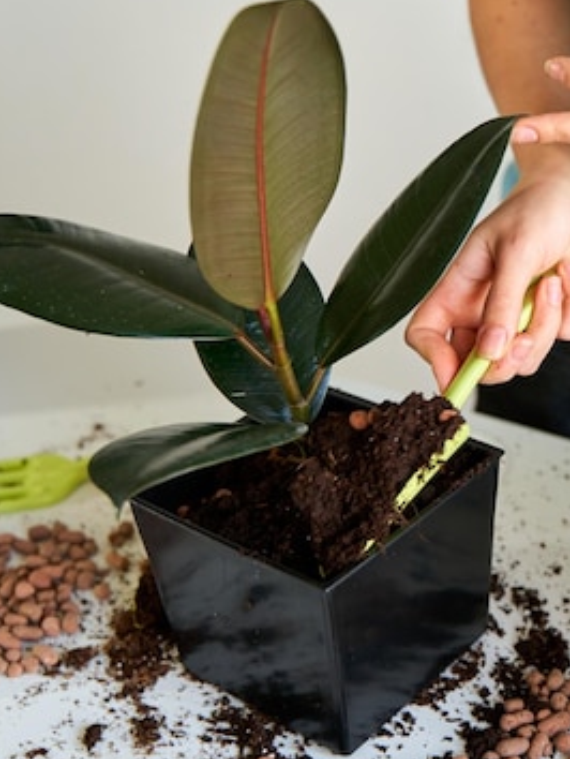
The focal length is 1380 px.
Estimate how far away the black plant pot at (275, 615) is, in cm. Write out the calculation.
Opposite edges: (132, 515), (496, 515)
Real size: about 24.5 cm
Size in the image = 496 - 132 = 364 px
Distance from the camera = focal length * real size / size in the image = 1380 * 24.5 / 364 = 92.9 cm
